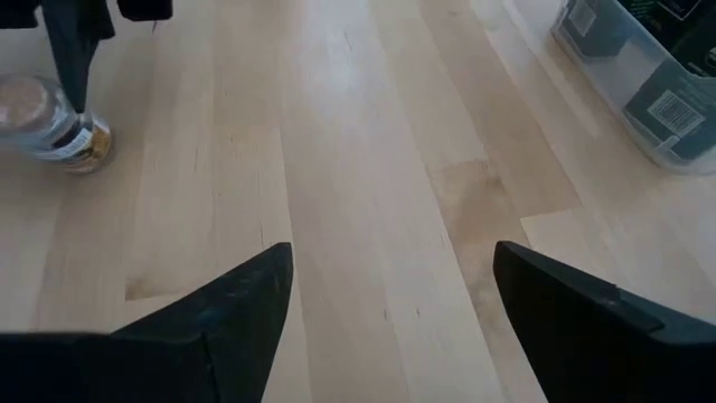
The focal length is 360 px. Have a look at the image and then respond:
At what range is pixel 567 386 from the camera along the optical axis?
0.076 metres

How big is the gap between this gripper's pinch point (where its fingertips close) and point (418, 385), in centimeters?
10.4

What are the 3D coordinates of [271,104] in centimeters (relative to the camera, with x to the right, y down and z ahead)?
(-6.6, -7.4, 27.6)

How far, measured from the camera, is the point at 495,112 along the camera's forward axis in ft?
0.908

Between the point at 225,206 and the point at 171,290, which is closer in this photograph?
the point at 171,290

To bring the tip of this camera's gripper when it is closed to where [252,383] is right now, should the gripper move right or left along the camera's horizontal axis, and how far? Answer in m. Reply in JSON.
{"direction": "left", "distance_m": 0.033}

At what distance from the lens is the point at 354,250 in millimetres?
217

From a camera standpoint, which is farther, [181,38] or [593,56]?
[181,38]

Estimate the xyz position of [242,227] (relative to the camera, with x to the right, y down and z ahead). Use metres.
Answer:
(-0.071, 0.016, 0.222)

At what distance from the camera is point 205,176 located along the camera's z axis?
0.241 meters

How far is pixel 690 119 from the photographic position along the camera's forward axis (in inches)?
9.08

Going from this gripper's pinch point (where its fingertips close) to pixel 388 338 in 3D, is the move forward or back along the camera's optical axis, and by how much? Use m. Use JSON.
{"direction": "forward", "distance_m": 0.082}

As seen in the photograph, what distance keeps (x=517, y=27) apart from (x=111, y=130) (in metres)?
0.352

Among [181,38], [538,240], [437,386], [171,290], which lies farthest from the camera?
[181,38]

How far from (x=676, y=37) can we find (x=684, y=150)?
0.121 meters

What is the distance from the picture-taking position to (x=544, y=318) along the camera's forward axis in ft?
0.271

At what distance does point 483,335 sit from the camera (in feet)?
0.633

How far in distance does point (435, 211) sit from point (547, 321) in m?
0.152

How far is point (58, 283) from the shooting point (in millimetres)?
202

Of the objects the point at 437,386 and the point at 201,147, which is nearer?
the point at 437,386

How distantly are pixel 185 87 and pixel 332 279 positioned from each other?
19.6cm

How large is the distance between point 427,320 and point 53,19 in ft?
0.836

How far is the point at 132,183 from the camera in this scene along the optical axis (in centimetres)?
23.7

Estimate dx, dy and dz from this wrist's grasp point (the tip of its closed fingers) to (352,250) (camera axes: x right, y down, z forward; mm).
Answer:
(-13, 11, 107)

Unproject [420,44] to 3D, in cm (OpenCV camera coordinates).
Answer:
(5.5, -13.8, 31.7)

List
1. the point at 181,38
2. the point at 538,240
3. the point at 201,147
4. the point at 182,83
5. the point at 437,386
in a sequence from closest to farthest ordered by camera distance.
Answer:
the point at 437,386 < the point at 538,240 < the point at 201,147 < the point at 182,83 < the point at 181,38

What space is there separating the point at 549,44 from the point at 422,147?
6.87 inches
